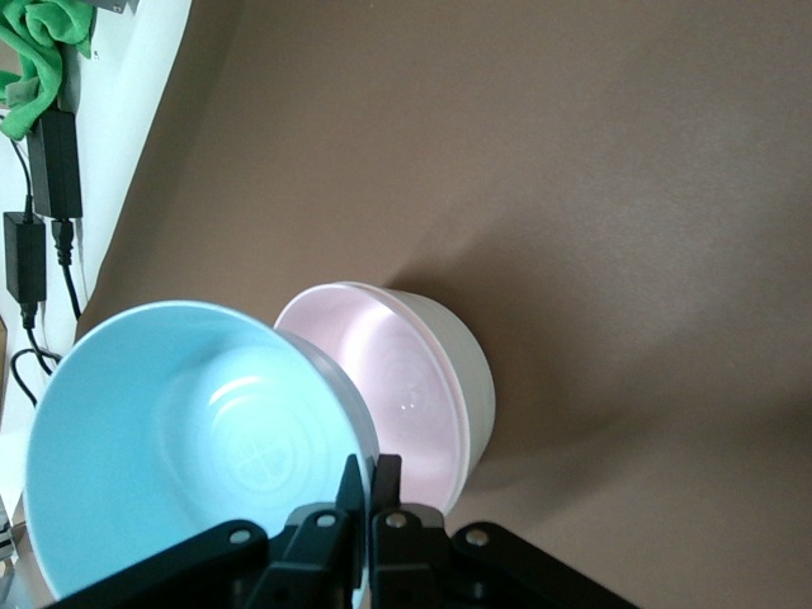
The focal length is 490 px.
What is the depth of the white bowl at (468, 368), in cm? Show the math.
Real span ≈ 9.8 cm
Opposite edges: (338, 283), (475, 464)
Span in the image = √((475 - 338)² + (464 - 283)²) = 227 px
Depth = focal length × real span / span in the image = 490 × 9.8 / 227 = 21.2 cm
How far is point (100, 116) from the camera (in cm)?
46.1
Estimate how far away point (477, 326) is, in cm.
24.3
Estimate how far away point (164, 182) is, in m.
0.401
